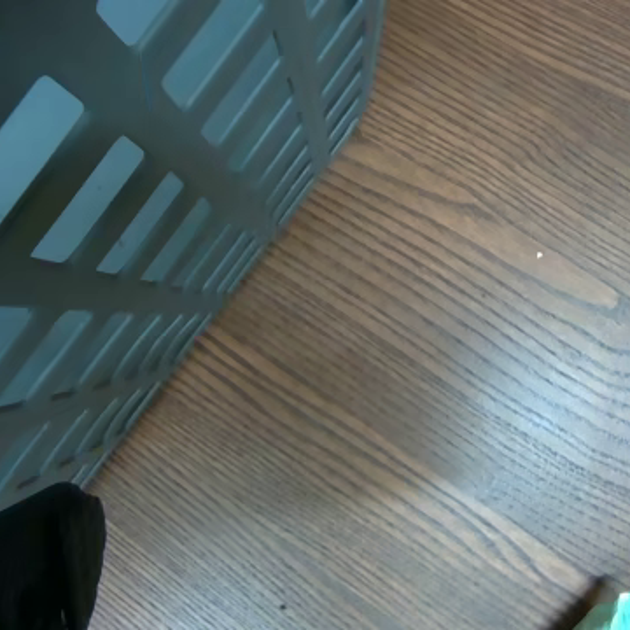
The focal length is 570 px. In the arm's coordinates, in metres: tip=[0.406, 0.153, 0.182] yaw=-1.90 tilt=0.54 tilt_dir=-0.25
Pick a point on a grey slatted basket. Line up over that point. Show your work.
Grey slatted basket: pixel (69, 149)
Where the gripper would land: (380, 417)
Offset right in the picture ~ -0.052 m
Offset up in the picture ~ 0.063 m
Picture right, in the arm's axes = (cos(yaw), sin(yaw)) = (cos(-1.90), sin(-1.90)) = (-0.323, -0.946)
Picture up, in the arm's axes = (-sin(yaw), cos(yaw)) = (0.946, -0.323)
Move = offset right * picture right + offset up * picture up = -0.052 * (-0.323, -0.946) + 0.063 * (0.946, -0.323) = (0.076, 0.029) m
Target = tip + move = (0.406, 0.153) + (0.076, 0.029) = (0.482, 0.182) m
Length of the move = sqrt(0.076**2 + 0.029**2) = 0.081 m
Lined up already (within 0.02 m)? 0.081 >= 0.02, so no
